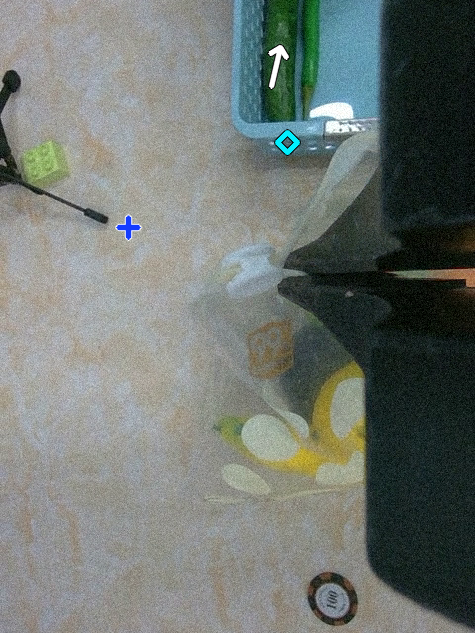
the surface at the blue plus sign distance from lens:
16.0 in.
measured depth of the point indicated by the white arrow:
13.0 in.
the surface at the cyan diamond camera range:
12.2 in.
